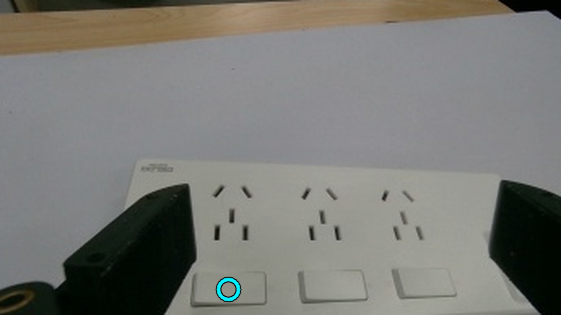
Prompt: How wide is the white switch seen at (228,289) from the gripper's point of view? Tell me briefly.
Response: 1.2 centimetres, roughly.

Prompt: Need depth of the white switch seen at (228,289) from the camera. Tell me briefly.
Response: Roughly 14.1 centimetres.

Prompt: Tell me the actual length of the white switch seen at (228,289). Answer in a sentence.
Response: It's 2.9 centimetres long.

